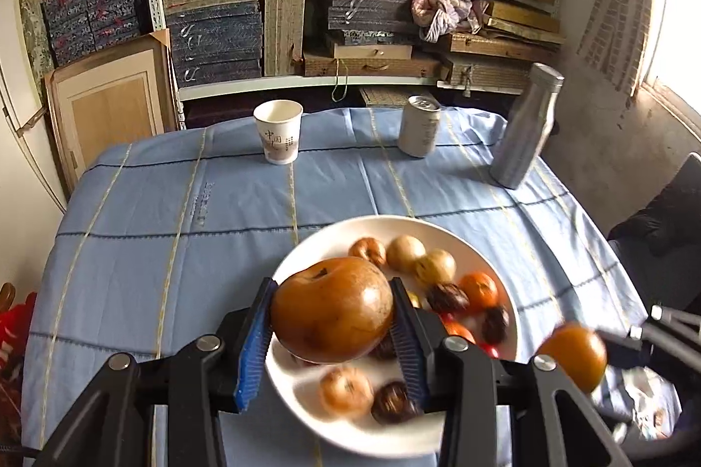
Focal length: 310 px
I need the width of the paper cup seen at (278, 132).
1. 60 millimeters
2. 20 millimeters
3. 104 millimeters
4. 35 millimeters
1. 60 millimeters

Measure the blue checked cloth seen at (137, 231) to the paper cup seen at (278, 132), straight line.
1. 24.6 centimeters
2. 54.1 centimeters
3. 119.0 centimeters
1. 24.6 centimeters

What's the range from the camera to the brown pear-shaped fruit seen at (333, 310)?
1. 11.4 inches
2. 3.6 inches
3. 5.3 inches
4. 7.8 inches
2. 3.6 inches

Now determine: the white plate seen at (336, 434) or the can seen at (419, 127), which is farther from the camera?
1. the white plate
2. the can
2. the can

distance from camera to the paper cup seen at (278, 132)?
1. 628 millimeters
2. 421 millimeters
2. 421 millimeters

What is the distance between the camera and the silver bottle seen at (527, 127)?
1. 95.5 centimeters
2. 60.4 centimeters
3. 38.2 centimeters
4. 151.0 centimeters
3. 38.2 centimeters

